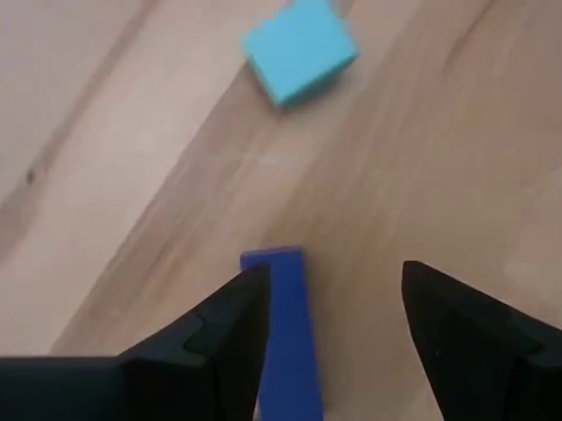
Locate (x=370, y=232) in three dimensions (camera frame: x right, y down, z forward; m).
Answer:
(0.038, 0.009, 0.159)

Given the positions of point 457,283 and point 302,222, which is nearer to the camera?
point 457,283

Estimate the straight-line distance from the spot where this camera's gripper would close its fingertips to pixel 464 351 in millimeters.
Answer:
45

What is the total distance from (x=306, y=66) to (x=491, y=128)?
86 millimetres

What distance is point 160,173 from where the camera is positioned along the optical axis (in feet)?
0.514

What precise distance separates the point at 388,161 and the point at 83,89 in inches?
5.02

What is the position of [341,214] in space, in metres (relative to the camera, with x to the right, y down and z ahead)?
(0.025, 0.002, 0.159)

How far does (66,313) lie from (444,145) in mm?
172

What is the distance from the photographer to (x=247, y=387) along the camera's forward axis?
8.0 centimetres

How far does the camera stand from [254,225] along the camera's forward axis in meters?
0.158

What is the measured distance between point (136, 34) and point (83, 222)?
7.9 cm

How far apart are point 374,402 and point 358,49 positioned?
0.146m

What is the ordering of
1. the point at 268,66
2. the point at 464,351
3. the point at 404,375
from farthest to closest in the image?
1. the point at 404,375
2. the point at 268,66
3. the point at 464,351

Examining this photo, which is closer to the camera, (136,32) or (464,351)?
(464,351)

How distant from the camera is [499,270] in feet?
0.530

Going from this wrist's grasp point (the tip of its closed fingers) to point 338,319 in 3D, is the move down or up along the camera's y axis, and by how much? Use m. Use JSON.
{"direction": "down", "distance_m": 0.026}

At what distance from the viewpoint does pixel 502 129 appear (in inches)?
6.32

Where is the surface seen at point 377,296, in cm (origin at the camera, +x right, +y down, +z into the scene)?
(4.1, 3.7, 16.0)

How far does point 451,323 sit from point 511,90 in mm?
133

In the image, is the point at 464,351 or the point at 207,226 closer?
the point at 464,351

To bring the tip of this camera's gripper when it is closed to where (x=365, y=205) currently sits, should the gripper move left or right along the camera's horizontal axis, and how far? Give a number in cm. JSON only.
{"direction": "right", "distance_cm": 2.1}

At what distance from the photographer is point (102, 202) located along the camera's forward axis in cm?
15.6

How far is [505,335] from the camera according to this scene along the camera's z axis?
0.060 m

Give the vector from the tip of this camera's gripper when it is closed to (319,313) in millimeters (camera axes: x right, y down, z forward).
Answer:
(1, 23, 51)

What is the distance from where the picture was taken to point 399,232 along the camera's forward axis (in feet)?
0.524

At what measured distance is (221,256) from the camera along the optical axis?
15.8 centimetres

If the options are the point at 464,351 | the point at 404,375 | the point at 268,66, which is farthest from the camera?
the point at 404,375
